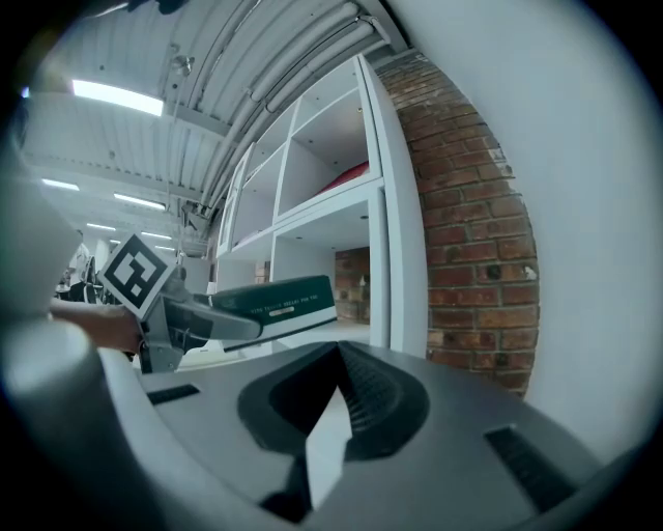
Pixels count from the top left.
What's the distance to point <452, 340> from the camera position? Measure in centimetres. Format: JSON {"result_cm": 34.7}
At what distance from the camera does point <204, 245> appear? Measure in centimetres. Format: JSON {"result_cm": 283.6}
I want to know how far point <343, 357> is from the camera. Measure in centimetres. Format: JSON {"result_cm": 9.6}
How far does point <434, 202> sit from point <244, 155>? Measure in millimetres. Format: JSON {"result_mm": 1049}
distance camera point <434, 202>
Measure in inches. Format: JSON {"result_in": 16.5}
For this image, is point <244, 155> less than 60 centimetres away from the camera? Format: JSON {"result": false}
